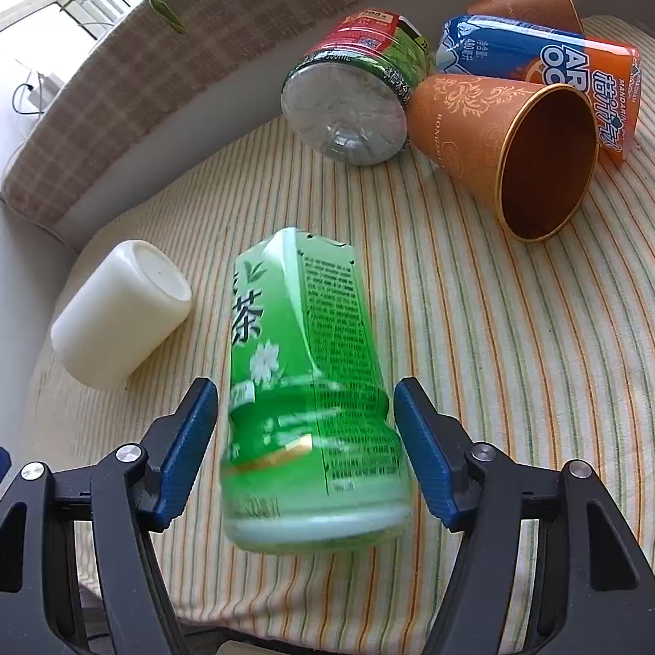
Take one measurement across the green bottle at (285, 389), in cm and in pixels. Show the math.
True size ≈ 5.1 cm
Edges: (229, 393), (383, 384)
Apparent size = √((383 - 229)² + (393 - 384)²) = 154 px
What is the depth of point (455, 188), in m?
0.17
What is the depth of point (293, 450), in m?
0.09
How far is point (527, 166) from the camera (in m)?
0.14
